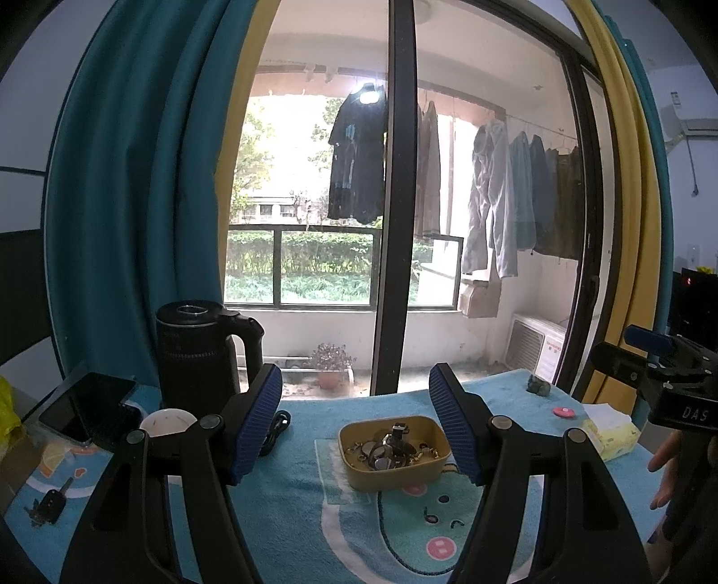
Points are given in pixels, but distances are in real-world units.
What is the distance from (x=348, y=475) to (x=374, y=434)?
100 millimetres

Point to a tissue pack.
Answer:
(612, 438)

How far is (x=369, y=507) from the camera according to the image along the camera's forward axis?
0.922ft

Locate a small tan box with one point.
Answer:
[395,467]

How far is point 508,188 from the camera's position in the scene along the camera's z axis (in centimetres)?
111.8

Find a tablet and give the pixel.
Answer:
[85, 409]

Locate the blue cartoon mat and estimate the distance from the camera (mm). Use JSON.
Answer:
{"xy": [292, 516], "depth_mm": 257}

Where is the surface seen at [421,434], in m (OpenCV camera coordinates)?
(0.111, 0.235, 0.413)

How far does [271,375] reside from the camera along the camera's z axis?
106mm

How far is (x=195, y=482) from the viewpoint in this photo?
0.157ft

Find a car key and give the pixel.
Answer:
(49, 502)

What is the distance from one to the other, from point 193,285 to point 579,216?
1263 mm

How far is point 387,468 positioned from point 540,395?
1.373 feet

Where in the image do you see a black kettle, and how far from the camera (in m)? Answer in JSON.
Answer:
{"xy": [197, 354], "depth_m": 0.348}

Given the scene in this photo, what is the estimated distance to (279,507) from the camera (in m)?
0.27

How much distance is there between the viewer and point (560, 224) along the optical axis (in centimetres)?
109.5

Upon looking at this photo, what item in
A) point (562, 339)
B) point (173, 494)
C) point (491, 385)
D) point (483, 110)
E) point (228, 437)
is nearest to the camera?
point (228, 437)

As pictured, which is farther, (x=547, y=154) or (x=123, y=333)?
(x=547, y=154)

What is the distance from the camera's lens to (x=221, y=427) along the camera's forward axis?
0.07m

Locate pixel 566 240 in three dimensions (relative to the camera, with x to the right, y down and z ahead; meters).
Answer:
(1.083, -0.277, 1.093)

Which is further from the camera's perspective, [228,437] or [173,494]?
[173,494]

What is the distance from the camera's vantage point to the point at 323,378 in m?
1.77

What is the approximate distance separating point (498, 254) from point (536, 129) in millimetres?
771
